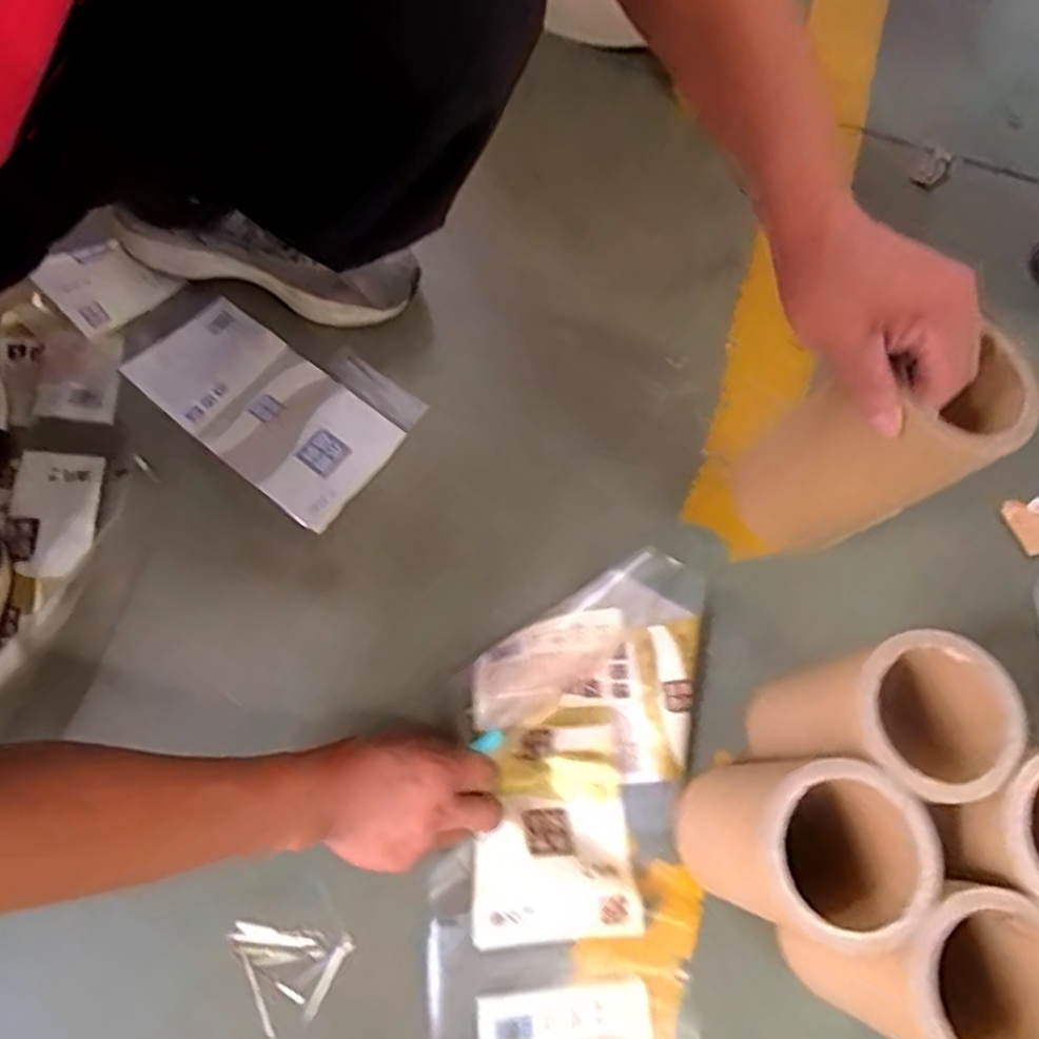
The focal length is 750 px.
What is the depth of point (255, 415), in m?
0.67
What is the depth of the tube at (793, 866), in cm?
48.3
